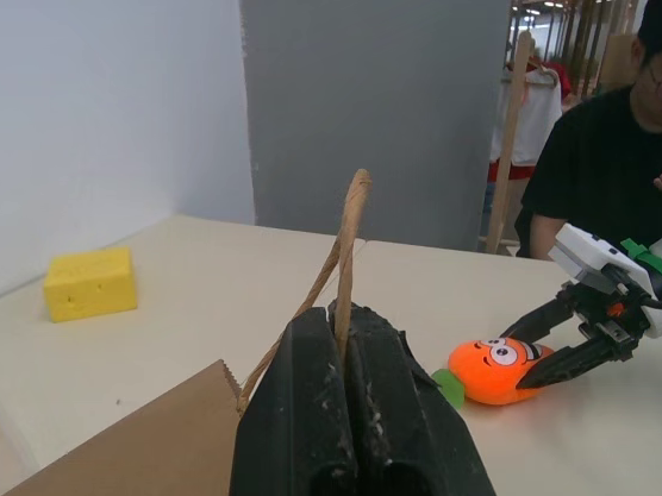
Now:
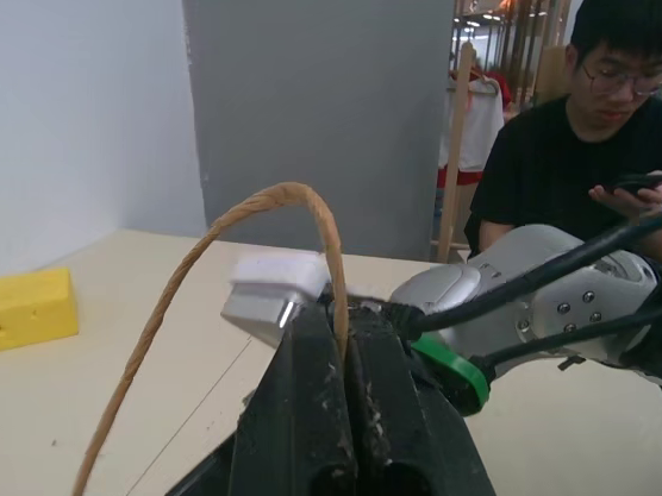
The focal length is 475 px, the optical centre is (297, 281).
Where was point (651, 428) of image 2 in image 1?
out of view
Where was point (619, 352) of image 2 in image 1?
moved
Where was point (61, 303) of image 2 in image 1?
[123, 279]
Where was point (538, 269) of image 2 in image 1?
moved
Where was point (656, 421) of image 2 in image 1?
out of view
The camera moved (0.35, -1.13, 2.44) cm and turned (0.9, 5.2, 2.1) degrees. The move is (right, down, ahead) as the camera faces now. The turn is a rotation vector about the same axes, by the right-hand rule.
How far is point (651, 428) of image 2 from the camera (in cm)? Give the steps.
Same point in image 1: out of view, so can't triangulate
Depth ≈ 39.1 cm
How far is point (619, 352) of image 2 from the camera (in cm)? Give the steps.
Same point in image 1: it moved, so can't triangulate
Depth ≈ 22.1 cm
